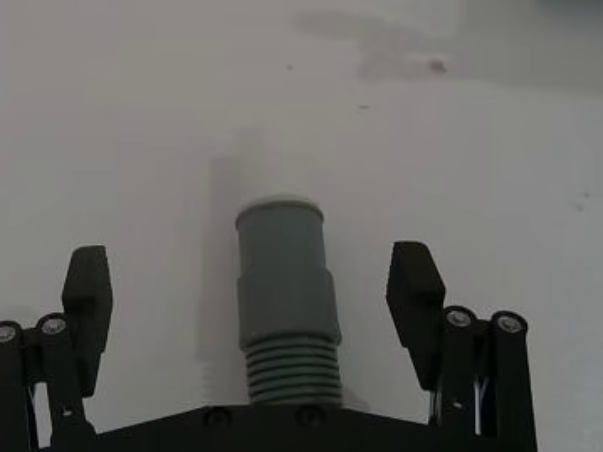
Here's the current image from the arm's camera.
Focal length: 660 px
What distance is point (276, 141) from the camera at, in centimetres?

22.8 cm

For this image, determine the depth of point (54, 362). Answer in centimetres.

13.4 cm

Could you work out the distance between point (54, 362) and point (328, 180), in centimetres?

11.7 cm

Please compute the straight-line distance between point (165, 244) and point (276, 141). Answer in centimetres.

5.4 cm

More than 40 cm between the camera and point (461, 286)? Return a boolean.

False

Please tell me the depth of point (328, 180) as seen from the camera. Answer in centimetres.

22.4 cm

